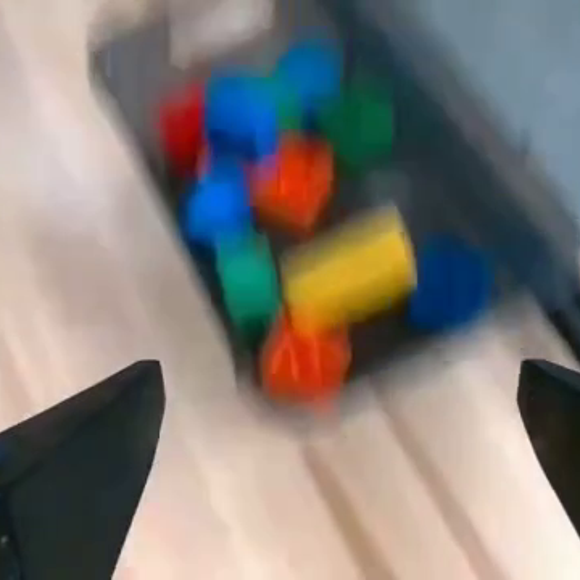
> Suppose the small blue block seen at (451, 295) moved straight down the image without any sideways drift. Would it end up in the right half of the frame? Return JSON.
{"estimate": "yes"}
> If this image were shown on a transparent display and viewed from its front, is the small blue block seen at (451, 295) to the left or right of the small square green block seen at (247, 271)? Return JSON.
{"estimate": "right"}
